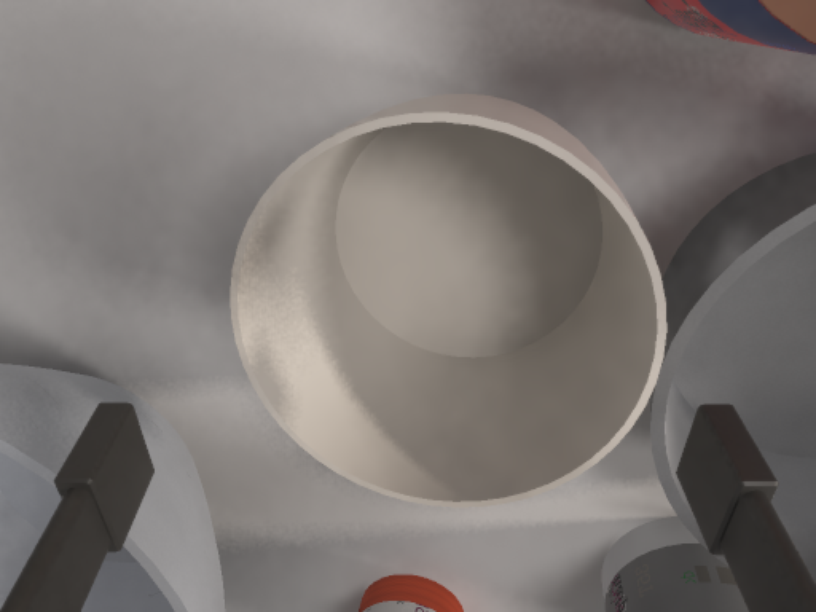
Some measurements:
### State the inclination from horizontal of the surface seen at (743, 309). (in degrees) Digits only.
0

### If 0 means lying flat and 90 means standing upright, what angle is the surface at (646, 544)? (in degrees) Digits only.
90

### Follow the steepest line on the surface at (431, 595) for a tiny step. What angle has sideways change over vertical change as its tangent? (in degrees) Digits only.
0

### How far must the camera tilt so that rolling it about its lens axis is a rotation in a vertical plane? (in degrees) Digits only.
63

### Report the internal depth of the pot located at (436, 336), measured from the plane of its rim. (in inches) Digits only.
2.8

